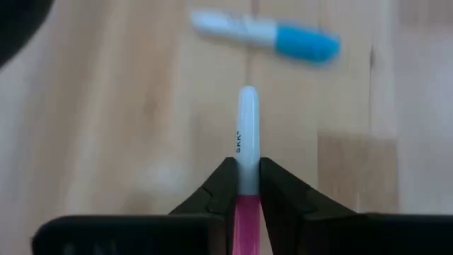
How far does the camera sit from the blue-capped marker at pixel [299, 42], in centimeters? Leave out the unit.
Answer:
13.0
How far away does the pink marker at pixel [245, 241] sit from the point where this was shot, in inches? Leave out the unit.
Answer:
3.9
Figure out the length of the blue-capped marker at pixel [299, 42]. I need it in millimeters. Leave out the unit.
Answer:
90
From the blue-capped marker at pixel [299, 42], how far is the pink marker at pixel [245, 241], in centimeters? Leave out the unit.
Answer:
10.8
